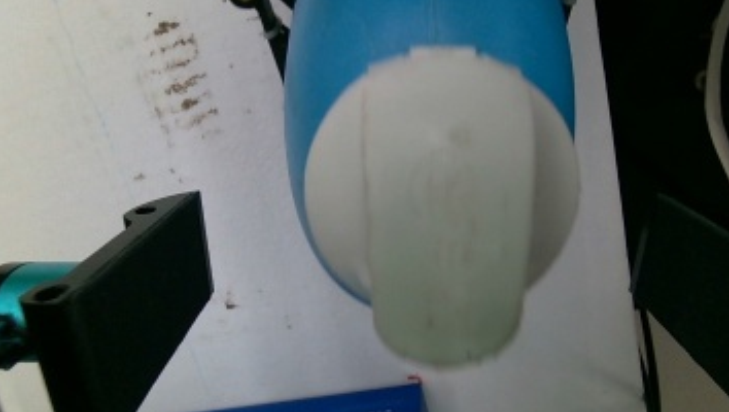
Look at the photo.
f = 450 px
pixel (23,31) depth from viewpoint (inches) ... 10.9
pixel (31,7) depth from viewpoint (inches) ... 10.8
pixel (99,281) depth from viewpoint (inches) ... 2.6
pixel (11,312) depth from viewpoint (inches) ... 3.0
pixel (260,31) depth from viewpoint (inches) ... 10.3
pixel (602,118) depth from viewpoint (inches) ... 9.8
